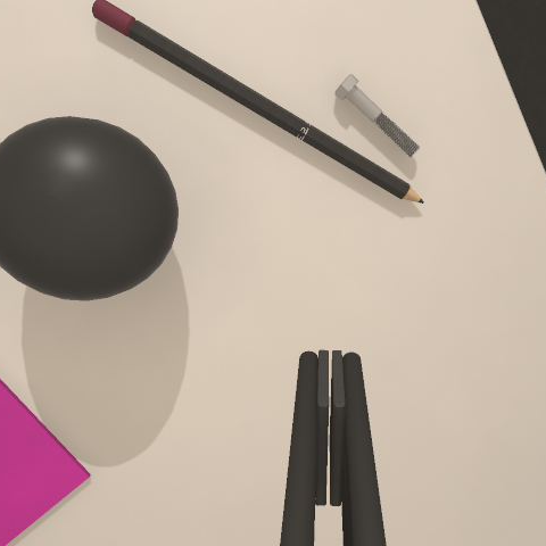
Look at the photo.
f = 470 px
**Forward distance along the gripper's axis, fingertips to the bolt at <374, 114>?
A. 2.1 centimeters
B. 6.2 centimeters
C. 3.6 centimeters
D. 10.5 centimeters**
D

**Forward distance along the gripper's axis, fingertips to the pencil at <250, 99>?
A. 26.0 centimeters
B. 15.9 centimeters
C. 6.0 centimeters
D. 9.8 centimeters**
D

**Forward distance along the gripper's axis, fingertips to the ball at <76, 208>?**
2.9 centimeters

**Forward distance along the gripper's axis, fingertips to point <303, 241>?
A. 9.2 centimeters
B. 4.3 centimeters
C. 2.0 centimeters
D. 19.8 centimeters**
A

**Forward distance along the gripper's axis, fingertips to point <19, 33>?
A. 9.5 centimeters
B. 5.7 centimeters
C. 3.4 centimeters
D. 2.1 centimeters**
A

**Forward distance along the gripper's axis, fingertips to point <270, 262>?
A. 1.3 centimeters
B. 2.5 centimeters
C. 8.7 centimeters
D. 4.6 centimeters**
C

